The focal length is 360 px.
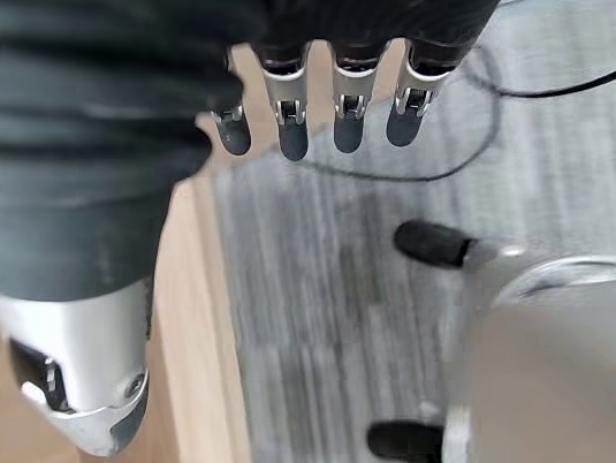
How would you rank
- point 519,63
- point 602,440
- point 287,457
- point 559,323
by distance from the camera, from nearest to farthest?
1. point 602,440
2. point 559,323
3. point 519,63
4. point 287,457

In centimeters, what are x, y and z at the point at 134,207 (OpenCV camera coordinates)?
(-2.6, -0.4, 5.3)

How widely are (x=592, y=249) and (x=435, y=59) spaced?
1.868 ft

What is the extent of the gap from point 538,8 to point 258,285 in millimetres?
614

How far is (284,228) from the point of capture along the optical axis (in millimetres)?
669

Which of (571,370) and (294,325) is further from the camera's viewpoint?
(294,325)

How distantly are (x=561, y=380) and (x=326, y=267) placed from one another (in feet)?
1.61

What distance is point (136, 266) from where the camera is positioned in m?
0.06

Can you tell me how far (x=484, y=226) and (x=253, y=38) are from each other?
593mm

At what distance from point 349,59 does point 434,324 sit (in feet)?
1.83

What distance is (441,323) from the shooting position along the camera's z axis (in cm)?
60.7

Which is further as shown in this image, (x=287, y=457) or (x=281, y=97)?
(x=287, y=457)

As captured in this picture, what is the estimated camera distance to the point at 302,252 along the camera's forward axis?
0.66 m

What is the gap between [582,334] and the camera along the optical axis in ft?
0.57

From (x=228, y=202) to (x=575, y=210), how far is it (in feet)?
1.81

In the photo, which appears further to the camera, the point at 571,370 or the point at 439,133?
the point at 439,133

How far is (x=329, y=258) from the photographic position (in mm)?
649

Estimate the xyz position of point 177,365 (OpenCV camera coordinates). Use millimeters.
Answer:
(-235, 241, 645)

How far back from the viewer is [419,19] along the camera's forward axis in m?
0.08

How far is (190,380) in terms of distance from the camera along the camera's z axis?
640 mm

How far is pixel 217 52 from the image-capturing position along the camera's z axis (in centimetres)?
5.4

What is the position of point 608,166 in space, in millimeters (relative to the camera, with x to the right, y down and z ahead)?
(417, -91, 547)

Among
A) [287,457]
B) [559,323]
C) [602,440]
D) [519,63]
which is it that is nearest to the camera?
[602,440]
